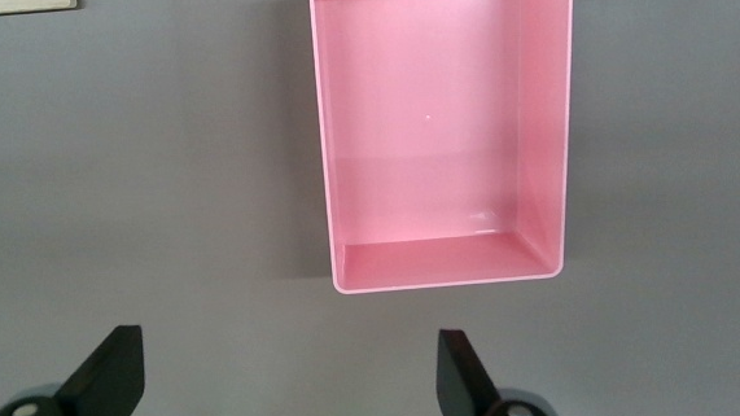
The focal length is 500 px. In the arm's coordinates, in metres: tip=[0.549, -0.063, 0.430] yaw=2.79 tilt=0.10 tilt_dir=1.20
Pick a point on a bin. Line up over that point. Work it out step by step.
Bin: pixel (442, 121)
Where the gripper would land: (316, 129)
Error right in the picture ≈ 0.146 m
Error up in the picture ≈ 0.009 m
Picture right, in the arm's axes = (cos(yaw), sin(yaw)) = (cos(2.79), sin(2.79)) = (-0.939, 0.344)
Picture up, in the arm's axes = (-sin(yaw), cos(yaw)) = (-0.344, -0.939)
Move = error right × picture right + error up × picture up = 0.146 × (-0.939, 0.344) + 0.009 × (-0.344, -0.939) = (-0.140, 0.042) m
Goal = tip + move = (0.549, -0.063) + (-0.140, 0.042) = (0.409, -0.021) m
Length of the move = √((-0.140)² + 0.042²) = 0.146 m
Lined up to begin with (within 0.02 m)? 0.146 ≥ 0.02, so no
